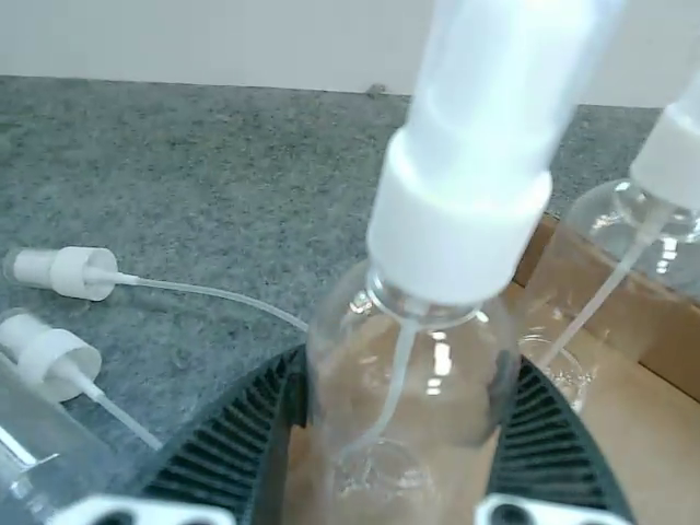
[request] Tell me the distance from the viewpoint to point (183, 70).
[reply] about 0.338 m
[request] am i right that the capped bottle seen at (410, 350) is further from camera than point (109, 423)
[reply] no
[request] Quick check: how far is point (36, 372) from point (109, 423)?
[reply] about 0.032 m
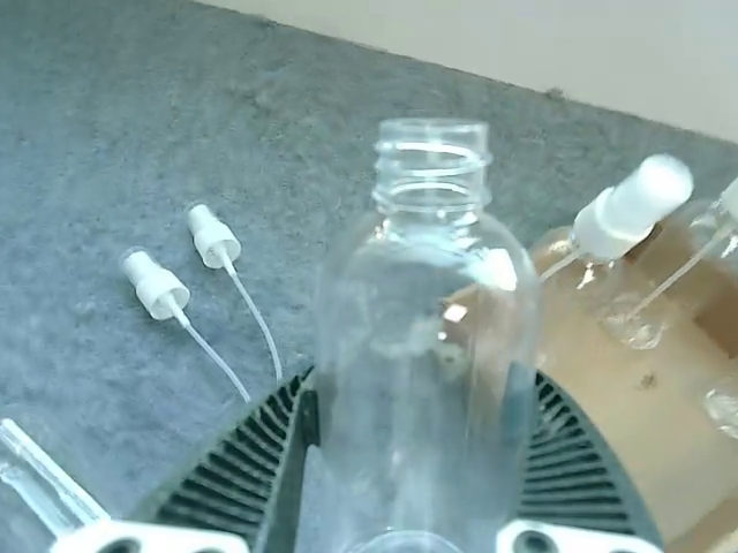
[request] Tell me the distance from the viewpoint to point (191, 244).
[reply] about 0.323 m
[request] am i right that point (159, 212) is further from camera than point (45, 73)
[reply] no
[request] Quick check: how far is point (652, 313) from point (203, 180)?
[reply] about 0.299 m
